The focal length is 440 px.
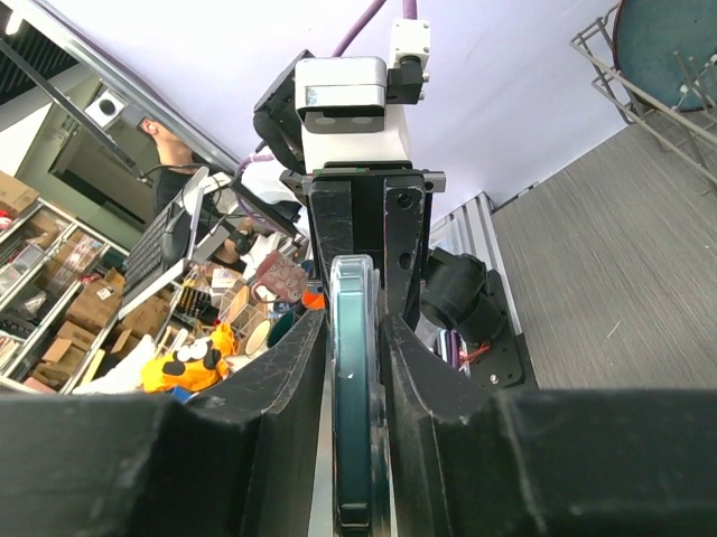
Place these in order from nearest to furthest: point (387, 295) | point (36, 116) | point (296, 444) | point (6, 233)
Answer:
point (296, 444) < point (387, 295) < point (6, 233) < point (36, 116)

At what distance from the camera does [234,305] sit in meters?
3.067

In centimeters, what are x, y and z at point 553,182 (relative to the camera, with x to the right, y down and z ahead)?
(30.6, -13.5, 69.0)

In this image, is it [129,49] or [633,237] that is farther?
[129,49]

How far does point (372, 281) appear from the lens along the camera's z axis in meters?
0.119

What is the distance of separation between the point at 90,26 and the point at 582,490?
851mm

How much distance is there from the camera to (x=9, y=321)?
351.7cm

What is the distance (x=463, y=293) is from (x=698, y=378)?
23.4cm

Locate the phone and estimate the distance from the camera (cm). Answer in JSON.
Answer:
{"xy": [356, 392], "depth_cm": 10.7}

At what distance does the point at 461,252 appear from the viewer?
29.98 inches

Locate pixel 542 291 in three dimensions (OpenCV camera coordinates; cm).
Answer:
(24.1, 3.1, 57.8)

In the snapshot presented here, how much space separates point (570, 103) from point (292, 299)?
2.352 feet

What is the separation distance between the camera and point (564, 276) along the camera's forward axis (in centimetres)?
56.7

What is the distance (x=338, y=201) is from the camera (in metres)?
0.229

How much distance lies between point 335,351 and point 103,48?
78.6 centimetres

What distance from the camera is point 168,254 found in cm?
71.4

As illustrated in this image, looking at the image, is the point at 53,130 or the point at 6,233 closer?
the point at 6,233

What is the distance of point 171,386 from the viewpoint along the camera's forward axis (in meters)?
2.706
